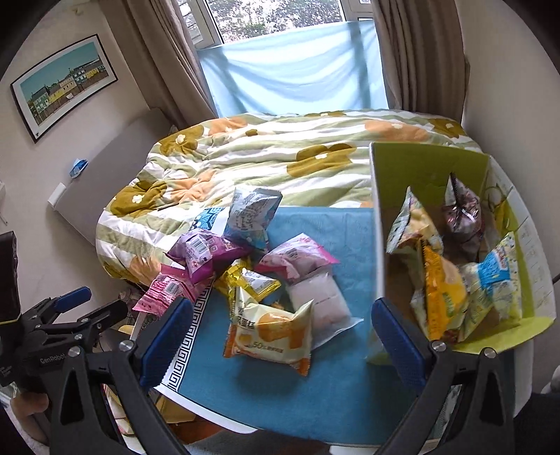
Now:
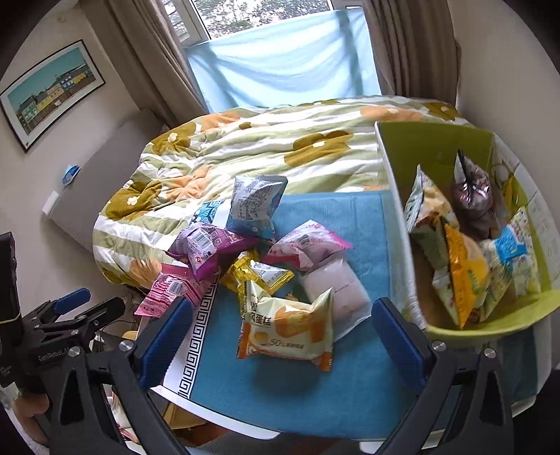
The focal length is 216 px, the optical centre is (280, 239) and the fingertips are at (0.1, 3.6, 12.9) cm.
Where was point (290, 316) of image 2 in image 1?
[272, 322]
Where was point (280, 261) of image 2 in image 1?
[270, 270]
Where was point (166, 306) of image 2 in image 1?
[163, 305]
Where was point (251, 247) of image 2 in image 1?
[244, 255]
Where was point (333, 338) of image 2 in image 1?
[312, 346]
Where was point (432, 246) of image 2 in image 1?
[415, 267]
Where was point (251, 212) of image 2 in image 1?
[247, 223]
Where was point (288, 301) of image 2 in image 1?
[271, 309]
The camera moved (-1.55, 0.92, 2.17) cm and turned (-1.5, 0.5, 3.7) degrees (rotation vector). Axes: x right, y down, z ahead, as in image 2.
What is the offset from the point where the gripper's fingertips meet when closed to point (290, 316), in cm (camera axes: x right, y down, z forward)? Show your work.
Match in image 1: (272, 322)
Lens distortion: small
With the camera's turn undone = (272, 322) rotated by (1.5, -0.5, -3.7) degrees = (275, 316)
Shift in x = 275 − 290 = -15 px
Pixels from centre = 275 − 280 = -5 px
Depth = (focal length × move right − pixels from centre × move ahead) ÷ shift = (216 × (-1.55) − (-5) × 2.17) ÷ (-15) = (-334.8 − (-10.85)) ÷ (-15) = -323.95 ÷ (-15) = 21.6 cm
Right of the camera ≈ 1.1 cm
Down from the camera ≈ 8.0 cm
From the fingertips = (right, down, depth) − fingertips = (1.1, 8.0, 21.6) − (0.1, 3.6, 12.9) = (1.0, 4.4, 8.7) cm
If I closed now, would that point be between the fingertips? no
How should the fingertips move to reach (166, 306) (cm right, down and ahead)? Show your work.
Match in image 1: (163, 305)
Lens distortion: too large to triangulate
Depth by eye ≈ 27.9 cm
Right of the camera ≈ -17.1 cm
Down from the camera ≈ 10.1 cm
From the fingertips = (right, down, depth) − fingertips = (-17.1, 10.1, 27.9) − (0.1, 3.6, 12.9) = (-17.2, 6.5, 15.0) cm
If I closed now, would that point be between the fingertips? no
